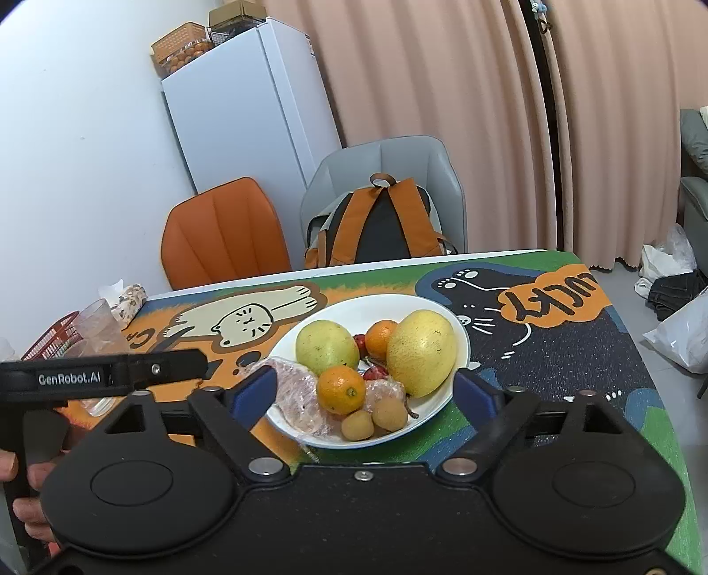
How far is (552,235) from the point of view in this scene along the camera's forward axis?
4.687 feet

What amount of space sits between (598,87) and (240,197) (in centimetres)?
161.7

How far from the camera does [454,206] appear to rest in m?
0.75

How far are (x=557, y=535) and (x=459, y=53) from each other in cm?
156.9

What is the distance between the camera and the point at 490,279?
43.1cm

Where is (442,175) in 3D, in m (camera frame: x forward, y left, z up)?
(0.764, -0.195, 0.286)

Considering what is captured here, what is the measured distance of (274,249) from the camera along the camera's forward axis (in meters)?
1.11

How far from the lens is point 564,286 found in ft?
1.22

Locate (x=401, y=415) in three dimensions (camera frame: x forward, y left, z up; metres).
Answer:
(0.239, -0.029, -0.095)

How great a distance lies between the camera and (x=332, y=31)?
115.4 cm

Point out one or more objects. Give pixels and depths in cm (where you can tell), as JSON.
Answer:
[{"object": "green-yellow mango", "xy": [326, 347], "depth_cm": 29.8}, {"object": "bigger yellow fruit", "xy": [421, 358], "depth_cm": 26.3}, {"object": "fridge", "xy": [252, 133], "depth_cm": 104.5}, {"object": "red basket", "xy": [53, 336]}, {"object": "white plate", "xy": [350, 310], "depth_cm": 38.8}]

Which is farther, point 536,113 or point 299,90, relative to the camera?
point 536,113

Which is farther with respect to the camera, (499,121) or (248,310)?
(499,121)

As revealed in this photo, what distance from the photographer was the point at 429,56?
1145 mm

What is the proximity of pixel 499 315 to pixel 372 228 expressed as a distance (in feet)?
1.55

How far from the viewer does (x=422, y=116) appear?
4.357ft

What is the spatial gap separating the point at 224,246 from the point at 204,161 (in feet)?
1.19

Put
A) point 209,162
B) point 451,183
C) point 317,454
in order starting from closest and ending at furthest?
point 317,454 → point 451,183 → point 209,162
